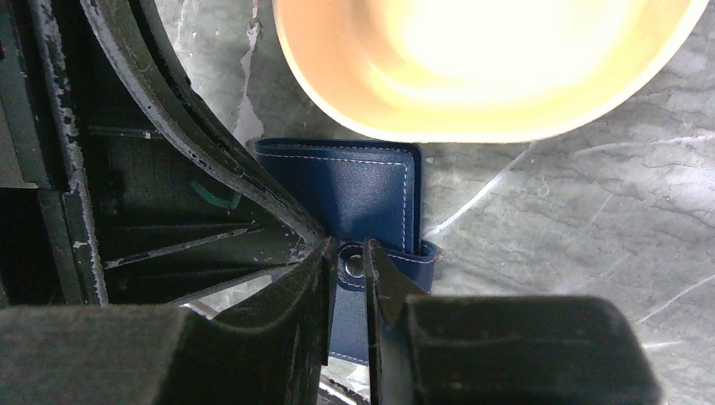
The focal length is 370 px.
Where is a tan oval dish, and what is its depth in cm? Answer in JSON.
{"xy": [488, 126], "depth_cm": 10.0}
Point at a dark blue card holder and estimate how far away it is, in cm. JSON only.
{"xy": [362, 189], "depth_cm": 14.7}
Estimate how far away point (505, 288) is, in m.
0.155
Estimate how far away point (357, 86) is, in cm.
12.5
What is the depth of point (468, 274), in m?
0.160
